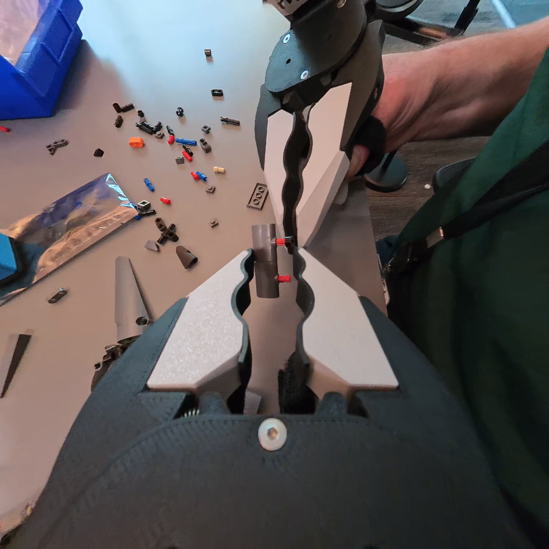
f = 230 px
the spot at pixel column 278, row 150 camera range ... 6.3 in
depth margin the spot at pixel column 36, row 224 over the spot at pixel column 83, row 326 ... 1.3 in
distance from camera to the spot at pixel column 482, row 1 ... 68.2 in
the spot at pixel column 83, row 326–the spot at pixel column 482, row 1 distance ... 123.0 in
